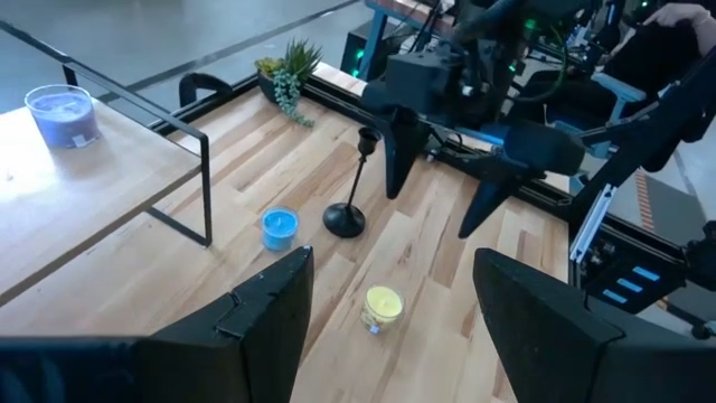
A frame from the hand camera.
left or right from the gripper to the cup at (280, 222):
left
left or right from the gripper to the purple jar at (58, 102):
left
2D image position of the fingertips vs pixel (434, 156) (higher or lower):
lower
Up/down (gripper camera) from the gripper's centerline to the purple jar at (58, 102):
up
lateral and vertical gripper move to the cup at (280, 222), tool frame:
left: 12cm; down: 14cm
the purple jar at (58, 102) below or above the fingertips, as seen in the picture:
above
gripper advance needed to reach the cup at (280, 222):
38cm
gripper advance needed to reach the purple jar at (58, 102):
27cm
